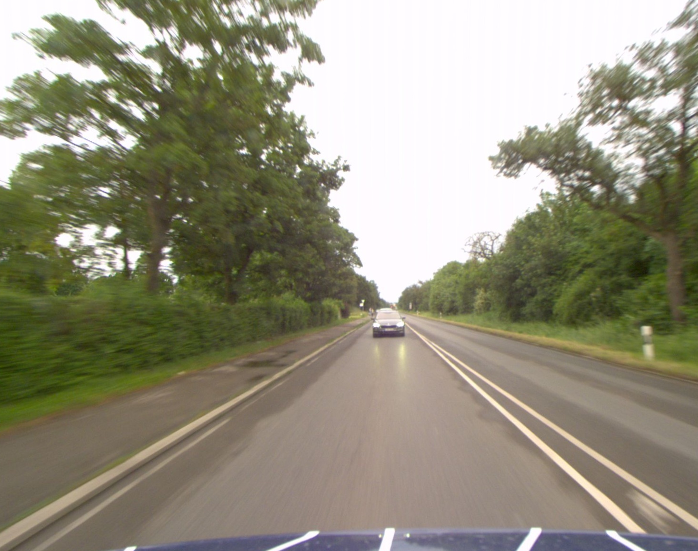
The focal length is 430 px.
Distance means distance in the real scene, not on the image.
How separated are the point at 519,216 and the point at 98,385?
29739 millimetres

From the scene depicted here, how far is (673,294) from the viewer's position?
1413 centimetres

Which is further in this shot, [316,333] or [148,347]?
[316,333]

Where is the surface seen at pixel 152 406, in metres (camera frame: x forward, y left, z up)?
(7.78, 3.38, -2.32)

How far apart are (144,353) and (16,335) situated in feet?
11.6

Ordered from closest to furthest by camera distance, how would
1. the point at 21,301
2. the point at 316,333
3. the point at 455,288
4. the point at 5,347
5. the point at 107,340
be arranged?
the point at 5,347
the point at 21,301
the point at 107,340
the point at 316,333
the point at 455,288

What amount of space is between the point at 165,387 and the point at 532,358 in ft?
35.6

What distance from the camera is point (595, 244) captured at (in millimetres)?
22285

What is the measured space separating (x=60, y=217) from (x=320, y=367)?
7107 mm

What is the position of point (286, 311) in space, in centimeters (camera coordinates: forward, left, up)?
(2652, 363, -222)

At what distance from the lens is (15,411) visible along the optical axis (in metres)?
7.31

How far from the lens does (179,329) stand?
13427 millimetres

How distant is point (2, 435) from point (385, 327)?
60.9 feet

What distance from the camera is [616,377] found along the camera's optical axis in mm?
9641

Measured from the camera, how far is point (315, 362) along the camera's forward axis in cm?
1398

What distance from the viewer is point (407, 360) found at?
43.3 ft

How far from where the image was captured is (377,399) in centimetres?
778

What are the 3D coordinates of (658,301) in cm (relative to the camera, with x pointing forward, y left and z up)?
(1564, -1209, -99)

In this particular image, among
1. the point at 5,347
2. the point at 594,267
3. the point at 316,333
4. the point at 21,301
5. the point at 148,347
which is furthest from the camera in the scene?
the point at 316,333

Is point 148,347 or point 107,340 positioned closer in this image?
point 107,340

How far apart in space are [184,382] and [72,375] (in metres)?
2.16

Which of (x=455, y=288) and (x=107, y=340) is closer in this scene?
(x=107, y=340)

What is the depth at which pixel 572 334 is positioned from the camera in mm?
20688
